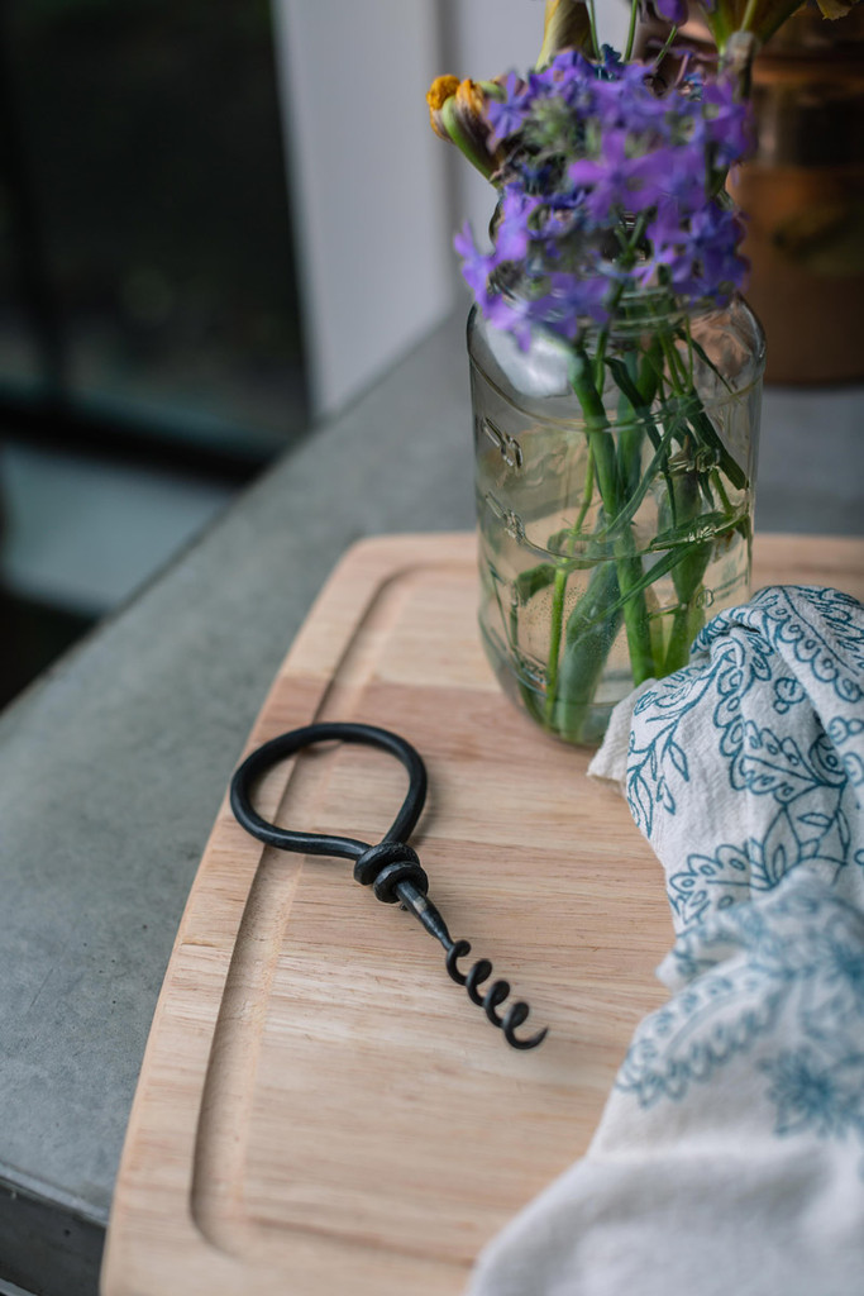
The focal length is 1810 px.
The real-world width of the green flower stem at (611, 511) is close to 6 mm.
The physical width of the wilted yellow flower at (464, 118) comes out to 21 mm.
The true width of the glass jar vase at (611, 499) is 93 mm.
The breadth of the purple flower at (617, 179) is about 24 mm.
